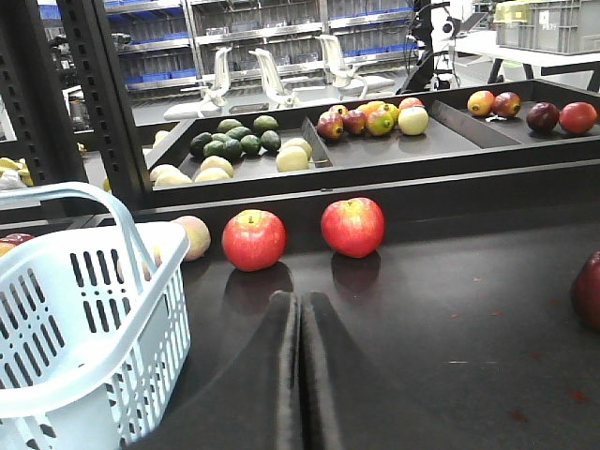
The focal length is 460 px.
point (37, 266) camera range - 53.2 centimeters.
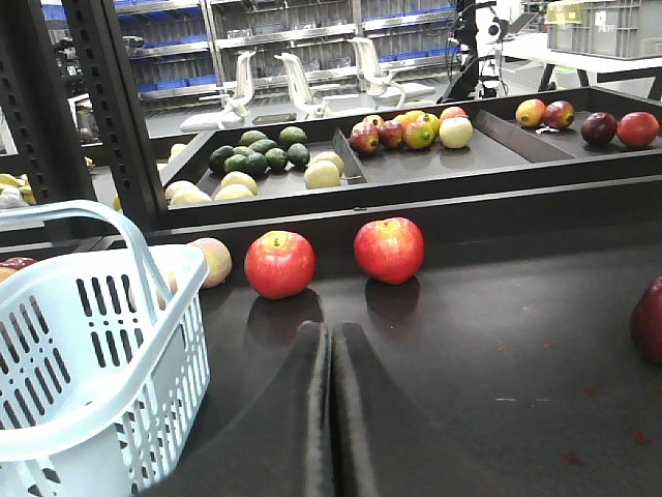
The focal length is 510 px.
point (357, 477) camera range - 6.5 centimeters.
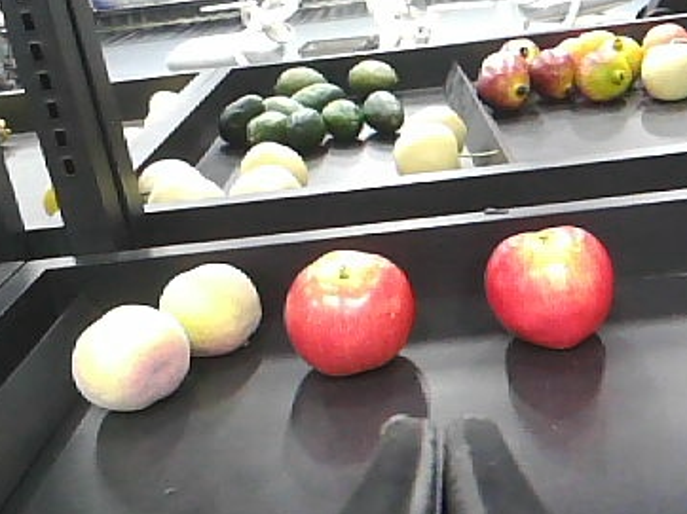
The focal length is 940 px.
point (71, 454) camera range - 68.8 centimeters.
